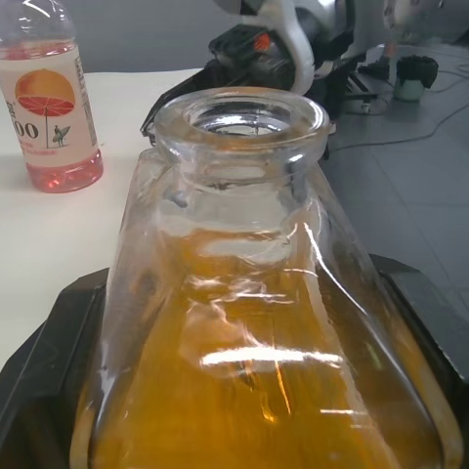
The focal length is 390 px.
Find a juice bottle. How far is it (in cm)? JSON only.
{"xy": [27, 34], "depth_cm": 26.1}
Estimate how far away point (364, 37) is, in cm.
28.9
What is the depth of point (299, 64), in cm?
24.8
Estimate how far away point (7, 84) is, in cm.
28.1
